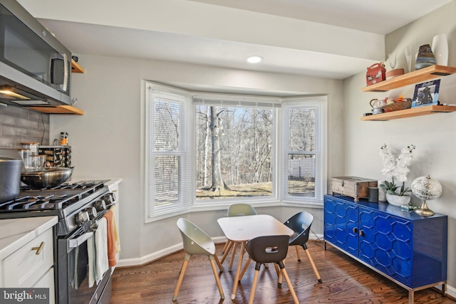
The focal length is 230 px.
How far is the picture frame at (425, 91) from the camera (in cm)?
214.5
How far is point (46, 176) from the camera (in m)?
1.703
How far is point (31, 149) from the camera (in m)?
1.983
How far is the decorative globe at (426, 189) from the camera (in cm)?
212.1
